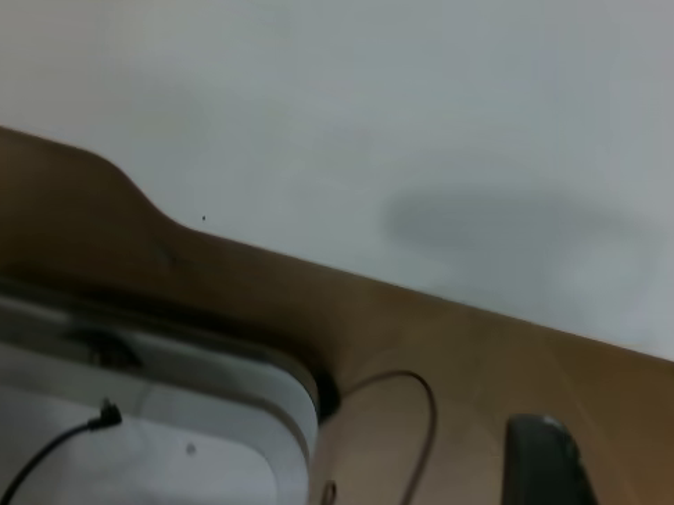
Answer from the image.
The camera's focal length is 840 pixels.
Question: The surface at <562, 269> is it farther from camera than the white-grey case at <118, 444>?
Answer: no

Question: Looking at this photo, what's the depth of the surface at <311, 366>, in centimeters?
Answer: 130.6

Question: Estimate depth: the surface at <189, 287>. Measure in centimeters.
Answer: 131.3

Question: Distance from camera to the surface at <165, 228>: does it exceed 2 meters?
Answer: no

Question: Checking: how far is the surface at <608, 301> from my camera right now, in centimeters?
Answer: 45.7

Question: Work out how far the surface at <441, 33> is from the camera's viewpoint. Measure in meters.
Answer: 0.448

